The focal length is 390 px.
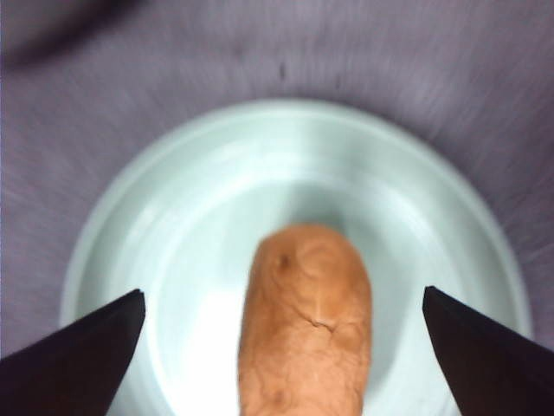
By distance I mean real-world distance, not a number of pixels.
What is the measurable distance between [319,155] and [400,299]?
0.077 meters

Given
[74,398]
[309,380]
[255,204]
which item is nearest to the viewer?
[74,398]

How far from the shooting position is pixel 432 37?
0.192 meters

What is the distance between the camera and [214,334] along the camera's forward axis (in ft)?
0.642

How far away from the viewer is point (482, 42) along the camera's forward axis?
0.618ft

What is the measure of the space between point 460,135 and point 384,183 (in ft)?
0.149

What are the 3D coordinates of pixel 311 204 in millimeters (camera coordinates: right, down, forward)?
(13, -1, 192)

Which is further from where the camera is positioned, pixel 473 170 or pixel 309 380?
pixel 473 170

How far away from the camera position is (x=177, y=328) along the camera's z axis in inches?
7.80

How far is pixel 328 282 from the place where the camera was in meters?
0.145

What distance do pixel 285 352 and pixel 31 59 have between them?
21.6 centimetres

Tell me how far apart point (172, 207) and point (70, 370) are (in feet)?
0.412

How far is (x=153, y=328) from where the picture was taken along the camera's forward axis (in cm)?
19.9

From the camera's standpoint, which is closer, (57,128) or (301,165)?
(301,165)

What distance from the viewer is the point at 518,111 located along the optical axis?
18.4cm

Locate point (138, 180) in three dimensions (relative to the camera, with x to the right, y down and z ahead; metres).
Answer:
(-0.070, -0.013, 0.188)

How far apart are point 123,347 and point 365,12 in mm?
185

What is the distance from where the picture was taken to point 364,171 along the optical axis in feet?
0.592

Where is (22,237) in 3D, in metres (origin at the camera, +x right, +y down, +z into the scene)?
(-0.147, 0.017, 0.221)

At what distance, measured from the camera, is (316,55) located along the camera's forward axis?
0.201 m

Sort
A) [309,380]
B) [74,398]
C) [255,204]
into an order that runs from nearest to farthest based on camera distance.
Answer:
[74,398] < [309,380] < [255,204]

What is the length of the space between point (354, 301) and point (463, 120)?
105 mm

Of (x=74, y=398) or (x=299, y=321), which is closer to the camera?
(x=74, y=398)
